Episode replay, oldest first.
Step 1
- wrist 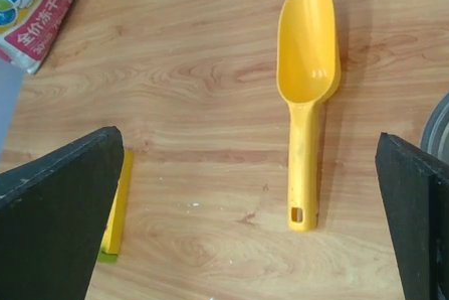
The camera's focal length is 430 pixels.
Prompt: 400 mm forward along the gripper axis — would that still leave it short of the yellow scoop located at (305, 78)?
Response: Nope

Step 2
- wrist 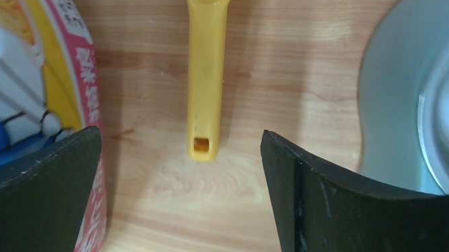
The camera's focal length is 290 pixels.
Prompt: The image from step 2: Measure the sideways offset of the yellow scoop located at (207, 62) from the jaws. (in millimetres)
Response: Right by 16 mm

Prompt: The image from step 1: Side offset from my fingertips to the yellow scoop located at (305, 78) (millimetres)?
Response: Right by 45 mm

